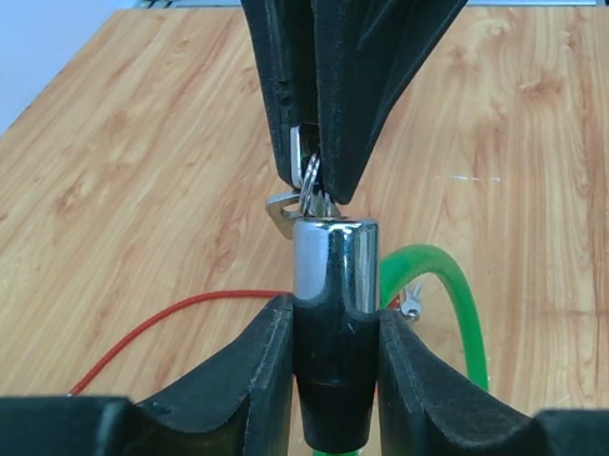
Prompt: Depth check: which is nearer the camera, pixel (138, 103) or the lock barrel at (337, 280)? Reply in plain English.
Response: The lock barrel at (337, 280) is in front.

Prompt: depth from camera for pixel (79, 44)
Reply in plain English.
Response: Depth: 75.5 centimeters.

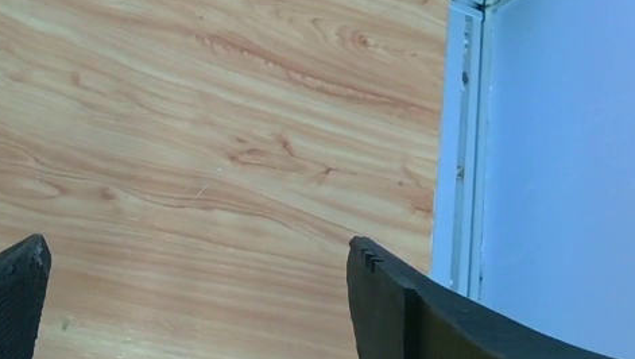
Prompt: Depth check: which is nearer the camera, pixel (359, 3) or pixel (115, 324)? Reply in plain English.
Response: Pixel (115, 324) is in front.

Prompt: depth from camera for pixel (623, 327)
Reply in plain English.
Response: Depth: 44.4 centimeters.

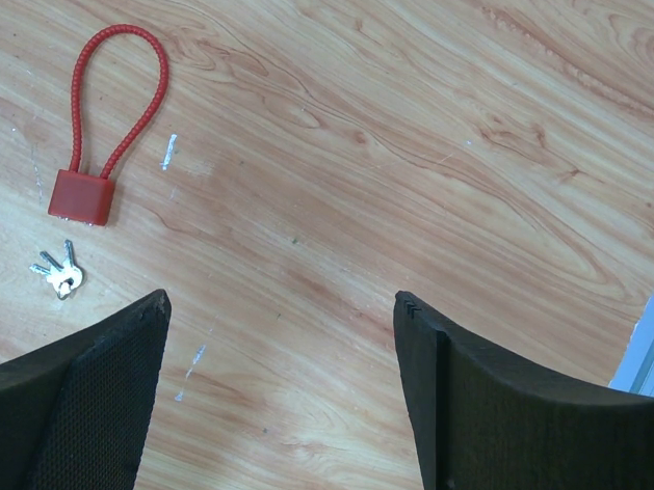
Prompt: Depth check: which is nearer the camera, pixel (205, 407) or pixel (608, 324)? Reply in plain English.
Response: Pixel (205, 407) is in front.

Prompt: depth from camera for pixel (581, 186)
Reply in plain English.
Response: Depth: 35.5 centimeters.

